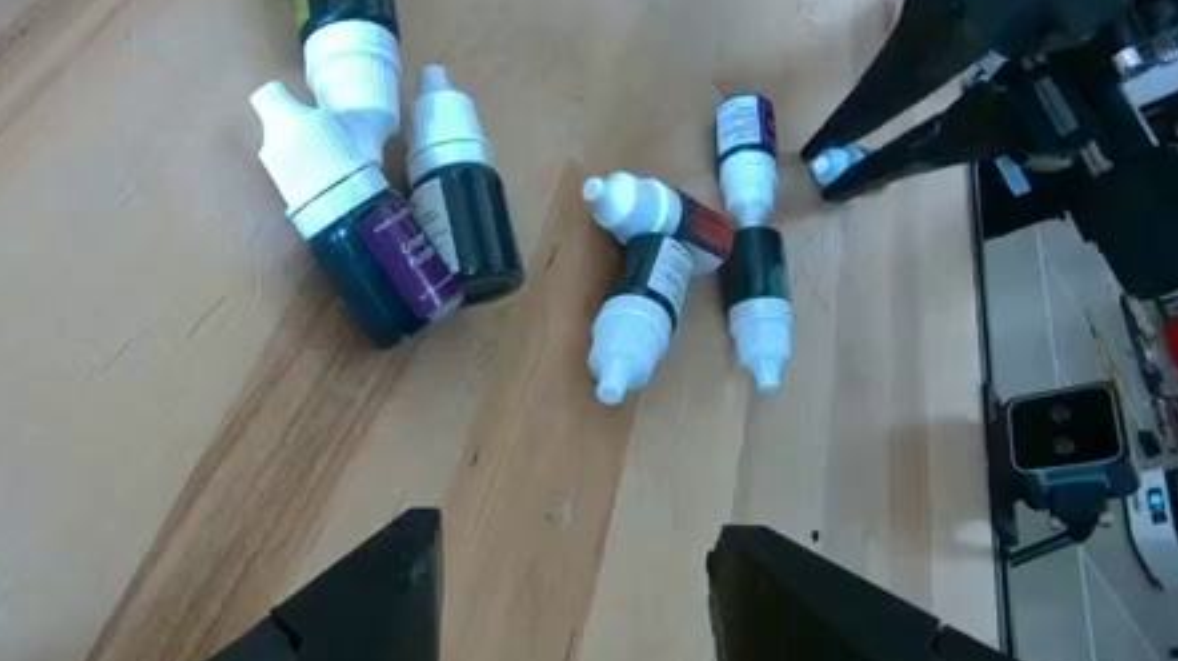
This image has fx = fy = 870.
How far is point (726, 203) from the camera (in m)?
0.206
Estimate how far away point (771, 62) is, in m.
0.251
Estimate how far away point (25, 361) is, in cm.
9.5
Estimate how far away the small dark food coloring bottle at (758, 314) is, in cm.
19.5
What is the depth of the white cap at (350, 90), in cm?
12.3
